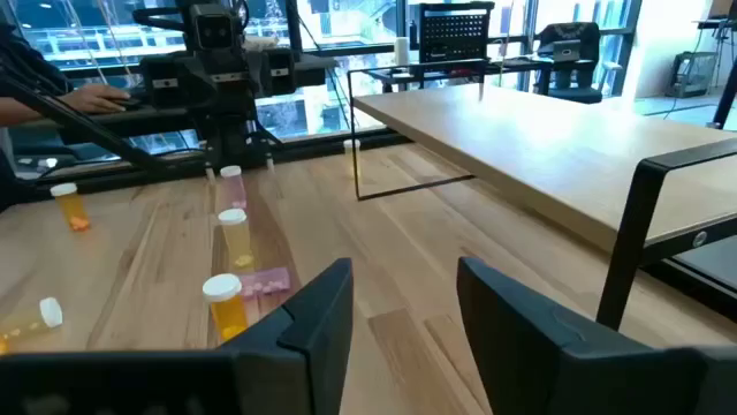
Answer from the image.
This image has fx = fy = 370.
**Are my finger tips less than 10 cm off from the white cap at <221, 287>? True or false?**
False.

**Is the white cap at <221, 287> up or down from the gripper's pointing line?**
Down.

